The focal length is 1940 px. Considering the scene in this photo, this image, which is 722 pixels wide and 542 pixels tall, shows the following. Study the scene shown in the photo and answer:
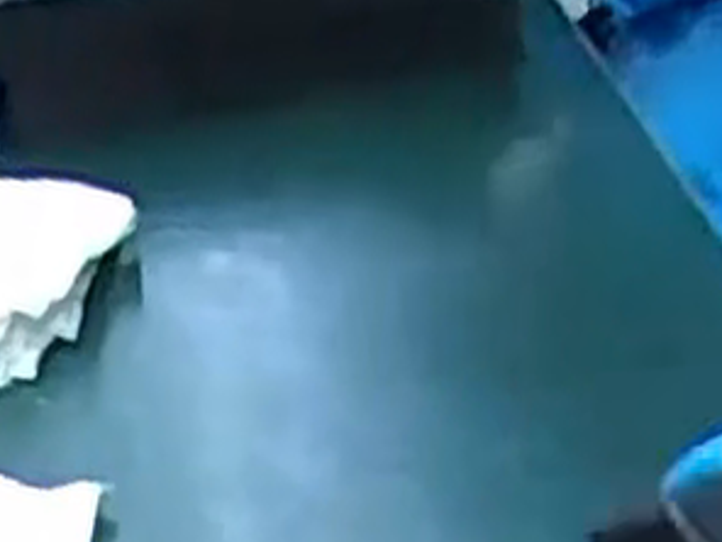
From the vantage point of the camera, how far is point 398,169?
0.777m

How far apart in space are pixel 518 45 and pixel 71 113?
7.96 inches

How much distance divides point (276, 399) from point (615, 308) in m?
0.194

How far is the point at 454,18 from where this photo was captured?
84.7cm

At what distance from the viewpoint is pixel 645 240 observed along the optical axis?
2.661ft

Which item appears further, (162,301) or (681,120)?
(681,120)

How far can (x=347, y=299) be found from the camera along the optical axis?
66.1 cm

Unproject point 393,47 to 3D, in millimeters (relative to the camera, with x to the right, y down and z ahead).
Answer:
(14, -97, 846)

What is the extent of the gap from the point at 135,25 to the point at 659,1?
0.924 ft

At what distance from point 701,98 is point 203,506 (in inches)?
22.11

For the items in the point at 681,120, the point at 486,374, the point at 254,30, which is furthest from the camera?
the point at 681,120

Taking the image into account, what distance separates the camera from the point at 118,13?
2.631 feet

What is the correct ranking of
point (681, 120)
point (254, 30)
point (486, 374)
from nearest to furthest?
point (486, 374)
point (254, 30)
point (681, 120)

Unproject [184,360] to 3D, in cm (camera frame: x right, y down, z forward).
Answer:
(-5.7, 2.9, 62.7)

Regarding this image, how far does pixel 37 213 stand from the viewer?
698 millimetres

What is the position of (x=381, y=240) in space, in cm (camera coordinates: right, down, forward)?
(0.8, -1.1, 70.8)

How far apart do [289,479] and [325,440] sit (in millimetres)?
24

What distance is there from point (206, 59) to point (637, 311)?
22.2 cm

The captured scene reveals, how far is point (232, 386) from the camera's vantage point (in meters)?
0.601

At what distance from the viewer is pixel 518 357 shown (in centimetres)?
66.7

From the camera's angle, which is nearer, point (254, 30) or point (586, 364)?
point (586, 364)

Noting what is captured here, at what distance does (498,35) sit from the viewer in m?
0.865
